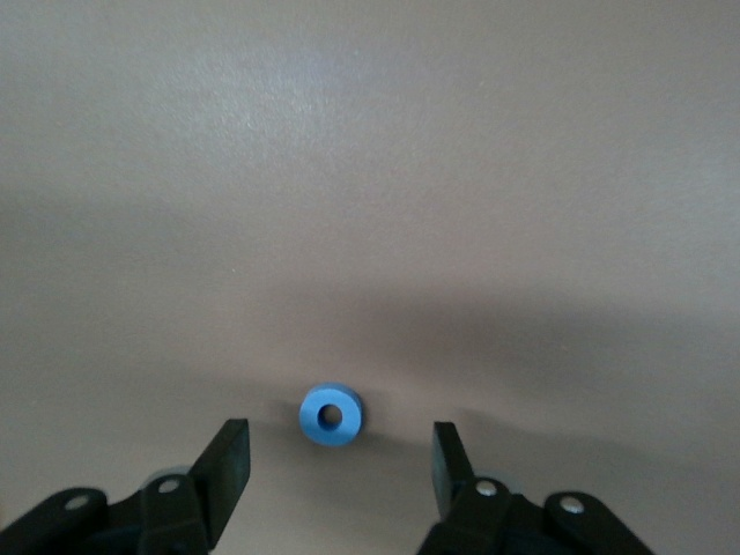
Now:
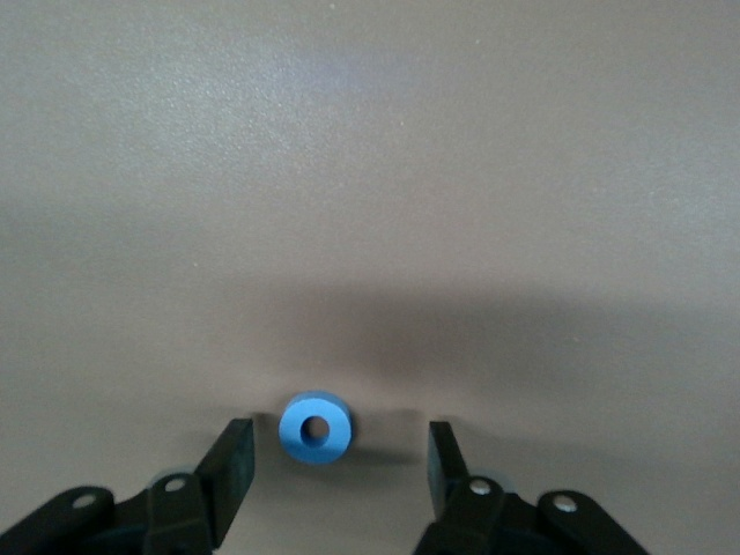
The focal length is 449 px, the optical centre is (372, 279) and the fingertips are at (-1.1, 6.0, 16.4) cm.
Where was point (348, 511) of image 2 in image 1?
[358, 488]
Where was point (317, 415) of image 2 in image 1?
[332, 404]
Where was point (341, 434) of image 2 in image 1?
[352, 420]
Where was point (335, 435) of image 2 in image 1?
[347, 421]
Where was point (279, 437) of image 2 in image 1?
[299, 421]
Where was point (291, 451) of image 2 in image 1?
[309, 434]
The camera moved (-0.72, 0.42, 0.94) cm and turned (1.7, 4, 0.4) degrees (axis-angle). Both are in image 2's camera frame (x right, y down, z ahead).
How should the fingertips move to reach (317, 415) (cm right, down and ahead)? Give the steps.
Same point in image 1: (332, 404)
Lens distortion: small
Corrected for the turn = (332, 404) rotated by (-1.7, -4, -0.4) degrees = (301, 420)
Disparity in x = 301 − 317 = -16 px
Pixels from centre = 301 − 372 = -71 px
Depth = (focal length × move right − pixels from centre × move ahead) / disparity = (449 × (-0.72) − (-71) × 0.94) / (-16) = (-323.28 − (-66.74)) / (-16) = -256.54 / (-16) = 16.0 cm
Right of the camera = (x − centre x) × depth / focal length = (317 − 372) × 16.0 / 449 = -2.0 cm
Down from the camera = (y − centre y) × depth / focal length = (415 − 279) × 16.0 / 449 = 4.8 cm
From the fingertips = (right, down, depth) − fingertips = (-2.0, 4.8, 16.0) − (-1.1, 6.0, 16.4) = (-0.9, -1.2, -0.4) cm
Is that point where the fingertips would close? maybe
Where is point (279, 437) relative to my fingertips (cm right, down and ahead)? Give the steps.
Same point in image 1: (299, 421)
Lens distortion: small, but the shift is too small to rely on once the turn is undone
Depth by eye ≈ 15.6 cm
Right of the camera = (x − centre x) × depth / focal length = (279 − 372) × 15.6 / 449 = -3.2 cm
Down from the camera = (y − centre y) × depth / focal length = (437 − 279) × 15.6 / 449 = 5.5 cm
From the fingertips = (right, down, depth) − fingertips = (-3.2, 5.5, 15.6) − (-1.1, 6.0, 16.4) = (-2.1, -0.5, -0.8) cm
Is that point where the fingertips would close? maybe
